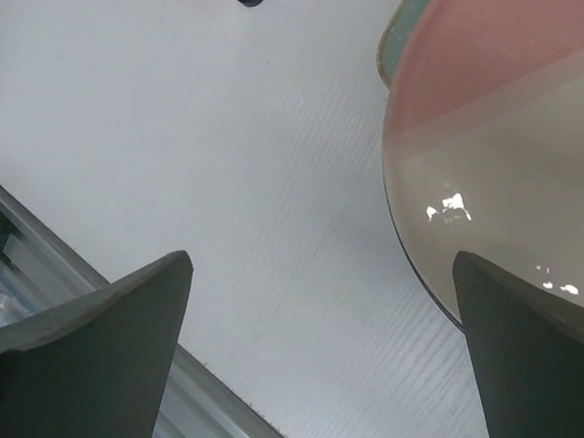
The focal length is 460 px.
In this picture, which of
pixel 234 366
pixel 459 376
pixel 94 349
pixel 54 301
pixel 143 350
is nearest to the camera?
pixel 94 349

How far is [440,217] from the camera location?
7.75 inches

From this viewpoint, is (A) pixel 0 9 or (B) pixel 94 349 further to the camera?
(A) pixel 0 9

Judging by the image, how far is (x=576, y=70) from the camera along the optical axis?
0.586 ft

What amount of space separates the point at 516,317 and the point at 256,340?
0.787ft

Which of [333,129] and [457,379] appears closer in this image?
[457,379]

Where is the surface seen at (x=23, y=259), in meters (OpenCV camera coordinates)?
(-0.241, 0.037, 0.425)

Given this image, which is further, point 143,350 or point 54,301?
point 54,301

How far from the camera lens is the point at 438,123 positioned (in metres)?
0.197

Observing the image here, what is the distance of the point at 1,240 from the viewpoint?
42.8 cm

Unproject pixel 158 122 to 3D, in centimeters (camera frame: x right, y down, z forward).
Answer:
(-10.1, -7.3, 35.1)

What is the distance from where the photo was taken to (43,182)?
1.342ft

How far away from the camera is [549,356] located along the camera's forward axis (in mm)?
85

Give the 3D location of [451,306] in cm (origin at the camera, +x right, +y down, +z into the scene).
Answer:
(6.9, 3.8, 19.2)

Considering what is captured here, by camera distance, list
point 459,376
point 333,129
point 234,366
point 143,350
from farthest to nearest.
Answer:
1. point 234,366
2. point 333,129
3. point 459,376
4. point 143,350

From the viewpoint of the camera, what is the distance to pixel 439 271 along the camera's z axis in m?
0.196

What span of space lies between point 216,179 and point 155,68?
0.101 metres

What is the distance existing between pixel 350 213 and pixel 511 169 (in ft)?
0.372

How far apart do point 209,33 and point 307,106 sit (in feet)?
0.317

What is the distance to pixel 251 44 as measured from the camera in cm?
31.2

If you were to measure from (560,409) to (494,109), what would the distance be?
0.142m

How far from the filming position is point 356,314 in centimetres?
28.5

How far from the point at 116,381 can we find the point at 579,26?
0.685 ft
